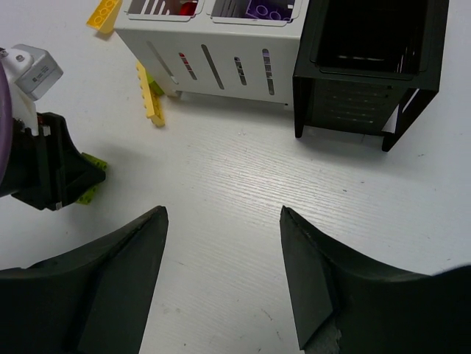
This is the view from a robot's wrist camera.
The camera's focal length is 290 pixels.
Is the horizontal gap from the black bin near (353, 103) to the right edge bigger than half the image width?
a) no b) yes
a
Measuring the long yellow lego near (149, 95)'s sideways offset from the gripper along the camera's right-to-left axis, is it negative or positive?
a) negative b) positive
b
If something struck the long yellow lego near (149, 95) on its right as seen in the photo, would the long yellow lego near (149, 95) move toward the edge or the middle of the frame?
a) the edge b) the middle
a
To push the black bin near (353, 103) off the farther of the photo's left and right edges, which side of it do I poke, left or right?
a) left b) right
b
